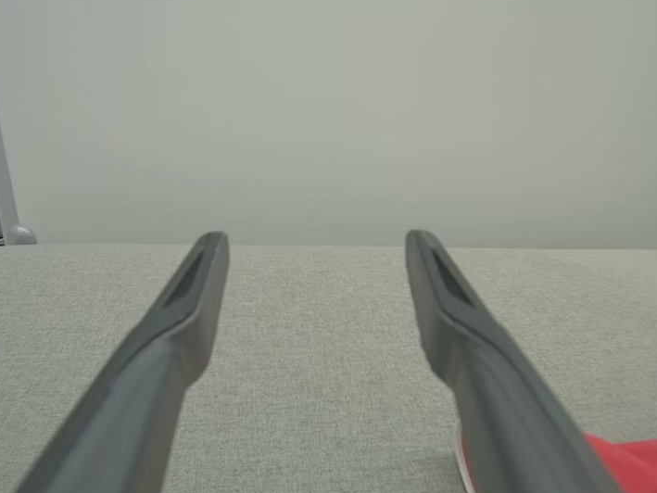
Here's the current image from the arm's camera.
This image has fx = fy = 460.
depth gap the point at (x=360, y=17) vs the point at (x=200, y=286) - 51.0 centimeters.
deeper of the point at (x=155, y=57) and the point at (x=534, y=352) - The point at (x=155, y=57).
range to the point at (x=42, y=88) - 60.1 centimeters.
depth gap the point at (x=563, y=50) vs the point at (x=326, y=359) - 30.6 centimeters.
Euclidean distance the point at (x=42, y=88) to the point at (x=326, y=359) - 57.2 centimeters.
